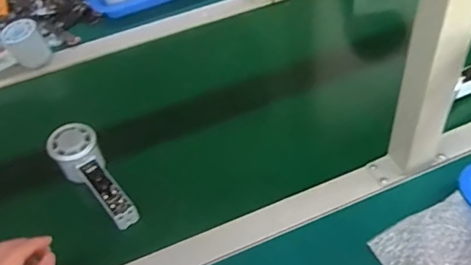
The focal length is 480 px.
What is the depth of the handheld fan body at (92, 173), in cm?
60.9
